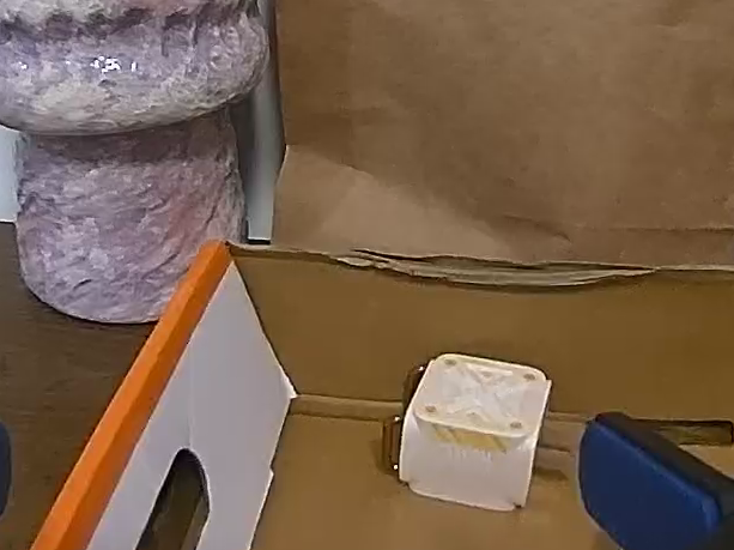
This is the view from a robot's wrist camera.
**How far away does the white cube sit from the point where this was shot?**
26.4 cm

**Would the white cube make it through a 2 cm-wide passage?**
no

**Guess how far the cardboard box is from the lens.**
25.4 cm

